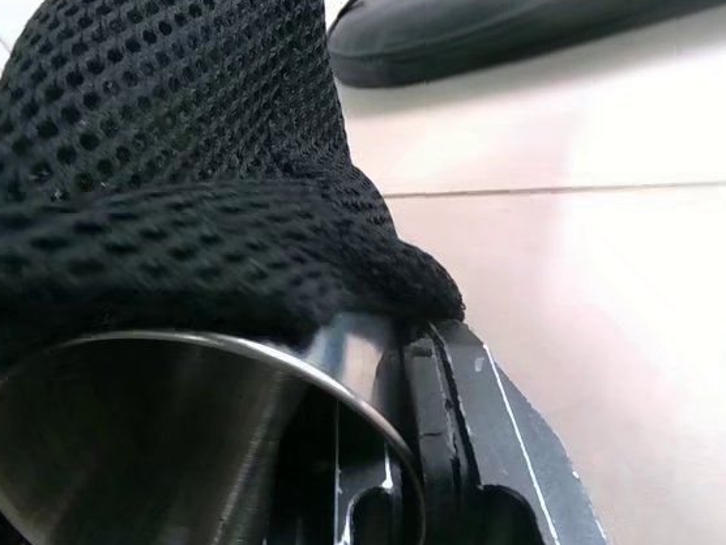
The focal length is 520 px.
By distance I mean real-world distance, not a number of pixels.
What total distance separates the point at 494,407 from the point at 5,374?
0.061 meters

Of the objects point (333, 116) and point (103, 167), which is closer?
point (103, 167)

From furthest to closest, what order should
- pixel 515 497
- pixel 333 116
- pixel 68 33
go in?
pixel 333 116
pixel 68 33
pixel 515 497

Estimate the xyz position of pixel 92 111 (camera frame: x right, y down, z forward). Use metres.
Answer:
(-0.040, -0.024, 0.073)

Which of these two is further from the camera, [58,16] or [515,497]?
[58,16]

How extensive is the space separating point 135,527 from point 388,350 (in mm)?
60

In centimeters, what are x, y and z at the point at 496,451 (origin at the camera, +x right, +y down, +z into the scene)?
(1.6, 2.1, 6.0)

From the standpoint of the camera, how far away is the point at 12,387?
0.208 ft

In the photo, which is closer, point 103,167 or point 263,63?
point 103,167

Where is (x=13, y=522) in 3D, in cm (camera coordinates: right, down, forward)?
(-5.2, 3.7, 7.2)

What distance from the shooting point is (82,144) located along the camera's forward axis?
7.1 cm

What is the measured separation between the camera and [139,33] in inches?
3.09

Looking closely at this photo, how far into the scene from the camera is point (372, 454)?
6.2cm

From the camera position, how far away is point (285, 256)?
0.203 ft

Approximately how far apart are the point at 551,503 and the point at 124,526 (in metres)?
0.074

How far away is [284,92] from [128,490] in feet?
0.270

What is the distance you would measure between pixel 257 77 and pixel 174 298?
5.8 cm

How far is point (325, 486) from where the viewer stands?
60 millimetres

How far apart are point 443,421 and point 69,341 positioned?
0.047 m

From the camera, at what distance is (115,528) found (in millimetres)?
87

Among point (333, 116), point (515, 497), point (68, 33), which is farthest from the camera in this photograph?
point (333, 116)

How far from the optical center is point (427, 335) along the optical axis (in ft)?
0.266

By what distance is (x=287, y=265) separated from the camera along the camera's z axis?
2.41 inches
